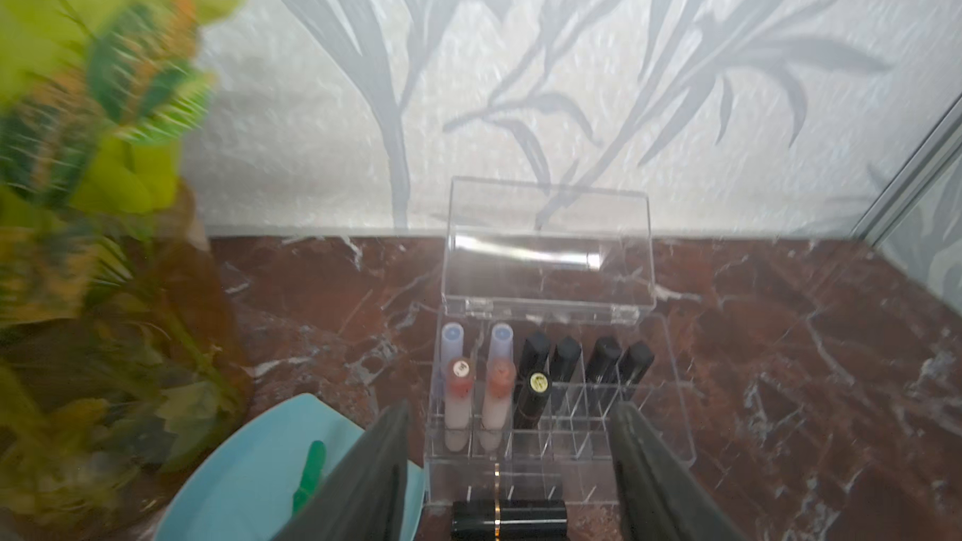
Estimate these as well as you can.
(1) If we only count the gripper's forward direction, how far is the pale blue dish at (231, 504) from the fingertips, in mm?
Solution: 70 millimeters
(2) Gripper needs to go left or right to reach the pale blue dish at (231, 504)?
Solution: left
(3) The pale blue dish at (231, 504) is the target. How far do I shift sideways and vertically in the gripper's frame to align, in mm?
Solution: 185 millimeters left, 179 millimeters down
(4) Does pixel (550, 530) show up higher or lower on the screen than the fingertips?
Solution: lower
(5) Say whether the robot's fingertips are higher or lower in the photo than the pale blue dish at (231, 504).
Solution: higher
